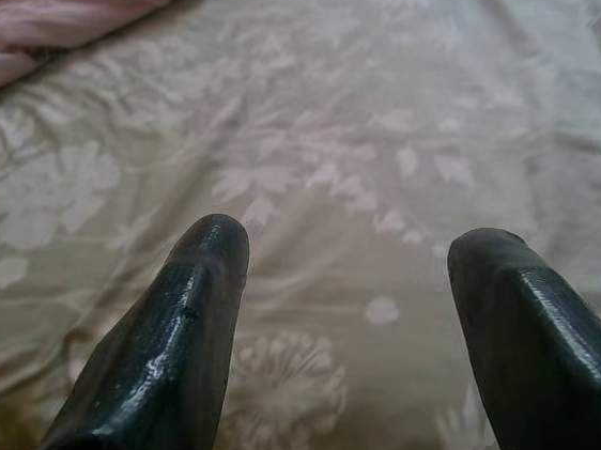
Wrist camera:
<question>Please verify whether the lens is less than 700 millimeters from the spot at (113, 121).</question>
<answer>Yes.</answer>
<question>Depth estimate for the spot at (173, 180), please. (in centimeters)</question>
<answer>38.8</answer>
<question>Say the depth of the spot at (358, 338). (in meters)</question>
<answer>0.295</answer>
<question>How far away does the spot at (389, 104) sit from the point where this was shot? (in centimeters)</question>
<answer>42.9</answer>
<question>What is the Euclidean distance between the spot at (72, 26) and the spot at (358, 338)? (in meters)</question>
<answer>0.464</answer>
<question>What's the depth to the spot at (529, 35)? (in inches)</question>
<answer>18.7</answer>
